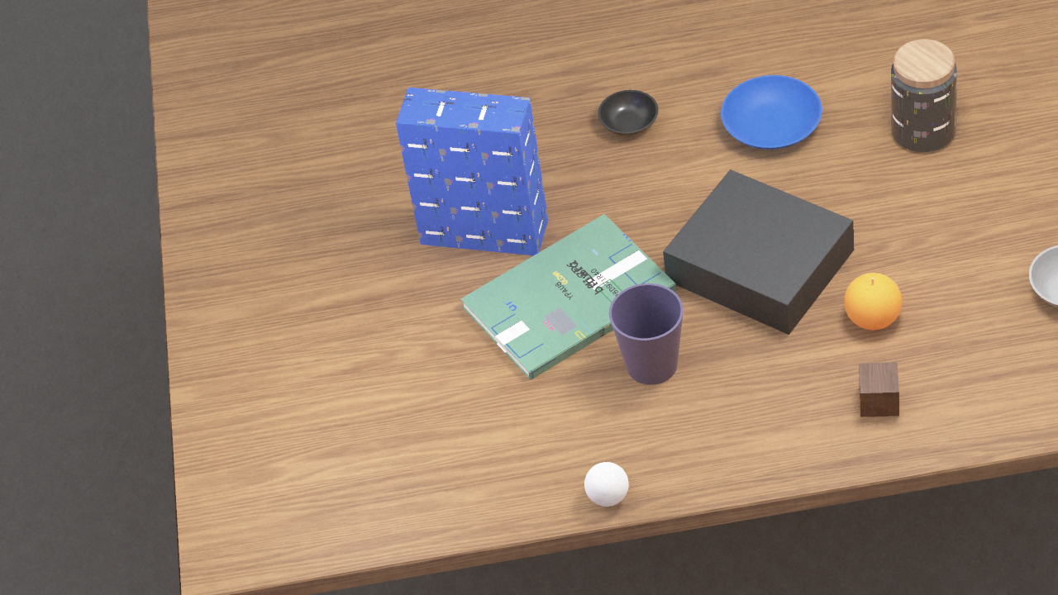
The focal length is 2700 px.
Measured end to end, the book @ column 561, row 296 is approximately 0.22 m.
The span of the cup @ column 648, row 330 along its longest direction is 0.12 m.
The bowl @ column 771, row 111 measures 0.13 m across.
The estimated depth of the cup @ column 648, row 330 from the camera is 3.20 m.
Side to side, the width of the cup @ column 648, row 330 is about 0.08 m.
